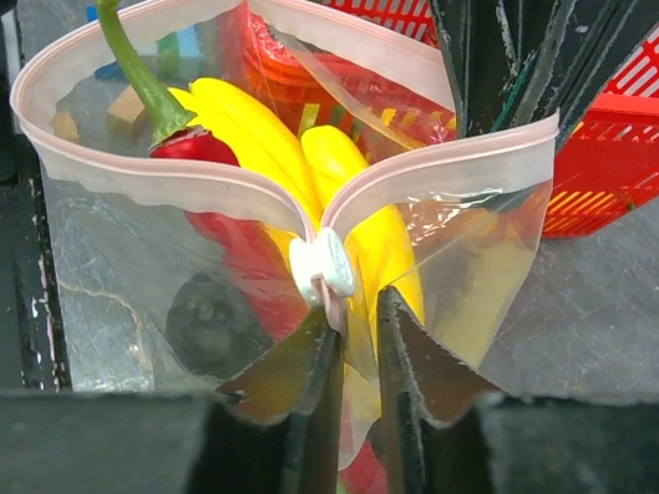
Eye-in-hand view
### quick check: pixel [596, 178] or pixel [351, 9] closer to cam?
pixel [596, 178]

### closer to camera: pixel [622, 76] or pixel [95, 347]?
pixel [95, 347]

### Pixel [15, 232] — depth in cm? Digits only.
42.0

